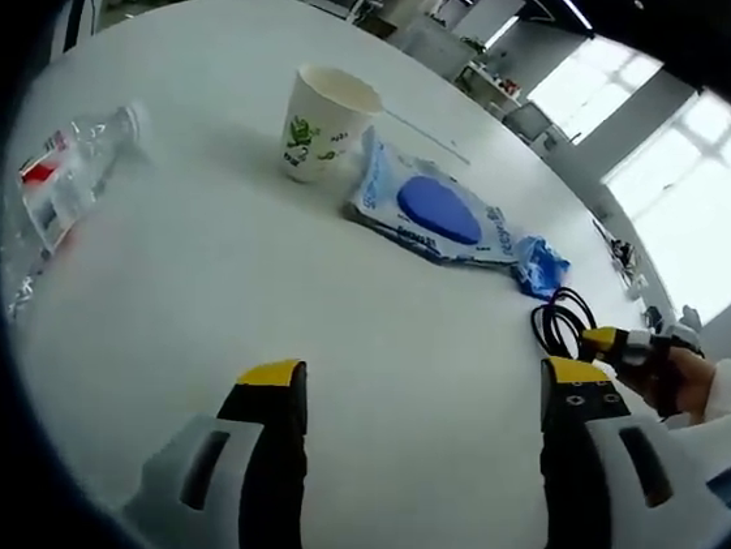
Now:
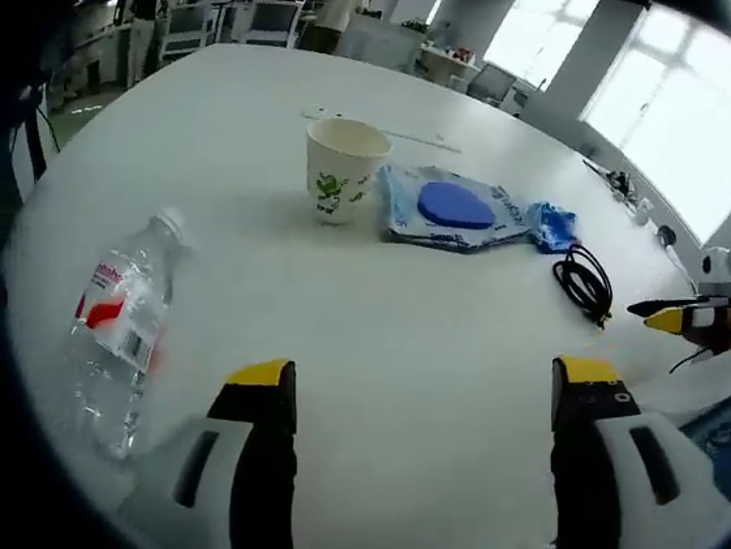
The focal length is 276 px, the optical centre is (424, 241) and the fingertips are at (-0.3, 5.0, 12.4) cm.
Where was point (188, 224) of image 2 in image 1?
[153, 130]
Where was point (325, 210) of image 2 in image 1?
[290, 161]
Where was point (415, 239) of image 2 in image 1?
[378, 225]
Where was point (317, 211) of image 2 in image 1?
[283, 161]
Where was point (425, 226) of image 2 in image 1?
[396, 216]
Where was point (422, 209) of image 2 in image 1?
[401, 199]
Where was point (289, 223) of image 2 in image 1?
[253, 166]
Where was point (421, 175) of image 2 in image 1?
[415, 166]
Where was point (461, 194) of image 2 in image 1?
[452, 201]
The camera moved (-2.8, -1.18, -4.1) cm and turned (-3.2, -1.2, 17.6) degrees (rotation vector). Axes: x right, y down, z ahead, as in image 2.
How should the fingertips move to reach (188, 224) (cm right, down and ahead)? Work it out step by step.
In image 1: (153, 130)
Lens distortion: too large to triangulate
Estimated depth: about 17.3 cm
Right of the camera: about -20.6 cm
Down from the camera: about -1.5 cm
From the fingertips = (right, down, depth) - fingertips = (-20.6, -1.5, 17.3) - (-0.3, 5.0, 12.4) = (-20.3, -6.5, 4.9) cm
Is that point where the fingertips would close? no
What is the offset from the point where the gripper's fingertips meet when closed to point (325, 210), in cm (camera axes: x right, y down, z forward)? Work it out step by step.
In image 1: (290, 161)
Lens distortion: too large to triangulate
Estimated depth: about 23.1 cm
Right of the camera: about -8.8 cm
Down from the camera: about -2.8 cm
From the fingertips = (right, down, depth) - fingertips = (-8.8, -2.8, 23.1) - (-0.3, 5.0, 12.4) = (-8.5, -7.8, 10.7) cm
Is that point where the fingertips would close? no
